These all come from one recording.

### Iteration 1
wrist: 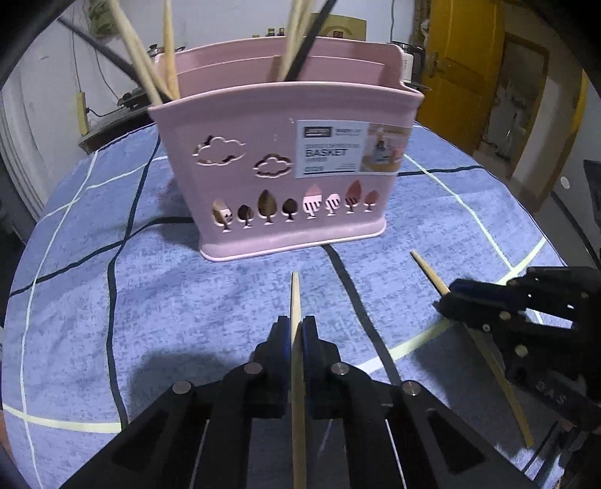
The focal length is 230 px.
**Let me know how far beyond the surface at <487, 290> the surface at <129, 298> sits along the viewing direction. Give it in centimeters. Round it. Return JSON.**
{"result_cm": 2}

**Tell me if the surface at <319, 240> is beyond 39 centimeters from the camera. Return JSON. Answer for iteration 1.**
{"result": false}

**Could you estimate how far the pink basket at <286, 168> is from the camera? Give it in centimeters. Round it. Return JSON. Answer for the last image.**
{"result_cm": 12}


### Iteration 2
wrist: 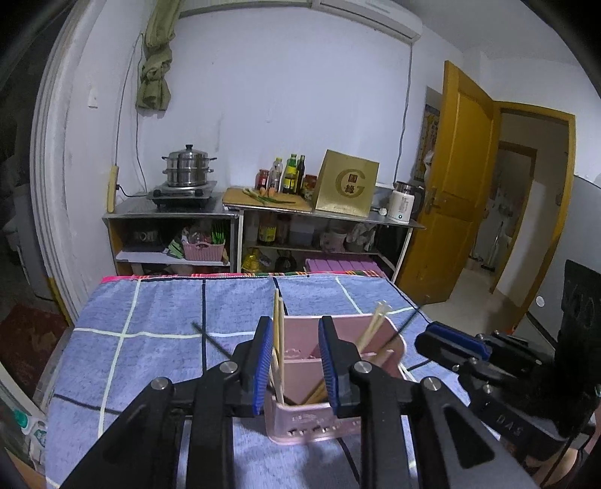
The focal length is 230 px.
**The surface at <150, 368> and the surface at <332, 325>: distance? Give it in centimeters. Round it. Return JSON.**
{"result_cm": 32}

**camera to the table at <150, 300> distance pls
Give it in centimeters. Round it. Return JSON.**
{"result_cm": 40}

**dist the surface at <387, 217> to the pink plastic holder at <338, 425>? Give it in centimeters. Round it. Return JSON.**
{"result_cm": 127}

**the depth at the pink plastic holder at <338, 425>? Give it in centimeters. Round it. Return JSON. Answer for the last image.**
{"result_cm": 22}

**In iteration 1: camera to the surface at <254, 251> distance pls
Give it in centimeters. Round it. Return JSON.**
{"result_cm": 16}

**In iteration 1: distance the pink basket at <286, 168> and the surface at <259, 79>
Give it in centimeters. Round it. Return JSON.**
{"result_cm": 6}

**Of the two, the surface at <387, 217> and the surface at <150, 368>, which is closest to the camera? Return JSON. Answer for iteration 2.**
{"result": "surface at <150, 368>"}

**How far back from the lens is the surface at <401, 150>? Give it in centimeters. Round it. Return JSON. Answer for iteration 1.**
{"result_cm": 12}

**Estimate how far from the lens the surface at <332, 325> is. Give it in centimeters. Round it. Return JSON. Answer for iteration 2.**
{"result_cm": 11}

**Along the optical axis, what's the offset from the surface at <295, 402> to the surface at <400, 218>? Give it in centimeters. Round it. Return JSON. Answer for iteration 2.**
{"result_cm": 101}

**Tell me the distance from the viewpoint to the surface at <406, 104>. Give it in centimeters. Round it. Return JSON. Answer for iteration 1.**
{"result_cm": 9}

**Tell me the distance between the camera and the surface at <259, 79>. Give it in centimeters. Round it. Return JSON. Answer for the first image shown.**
{"result_cm": 10}

